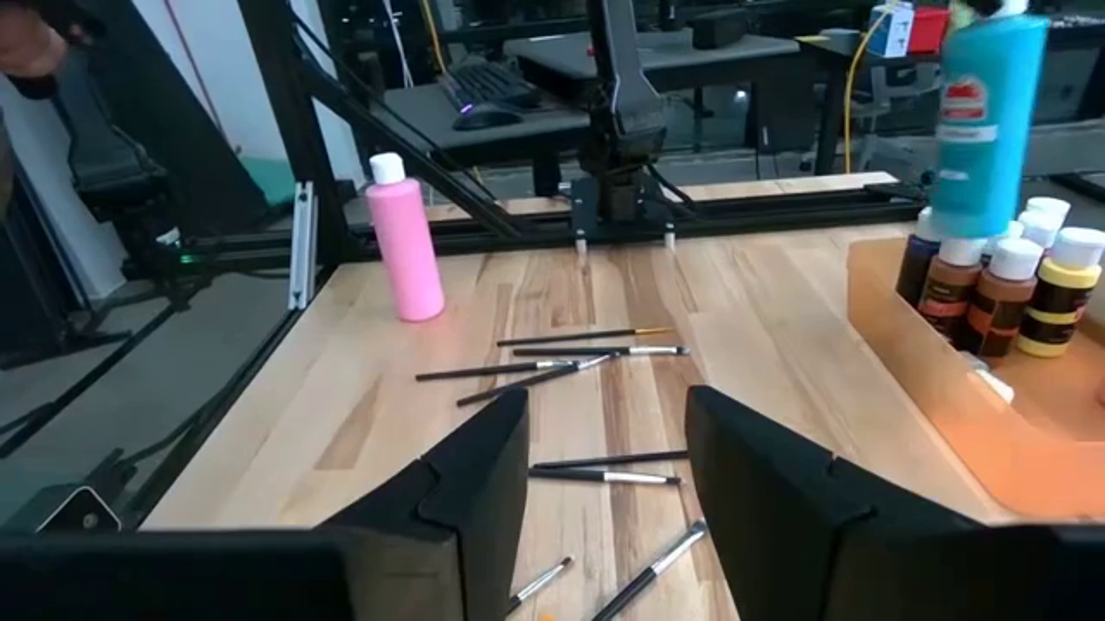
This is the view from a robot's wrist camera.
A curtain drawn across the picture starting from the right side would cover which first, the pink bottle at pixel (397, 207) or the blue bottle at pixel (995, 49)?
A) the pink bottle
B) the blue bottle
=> B
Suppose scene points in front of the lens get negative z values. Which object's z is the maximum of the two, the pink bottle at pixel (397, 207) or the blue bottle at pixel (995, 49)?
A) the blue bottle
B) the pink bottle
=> A
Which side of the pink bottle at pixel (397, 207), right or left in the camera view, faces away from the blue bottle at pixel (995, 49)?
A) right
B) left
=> B
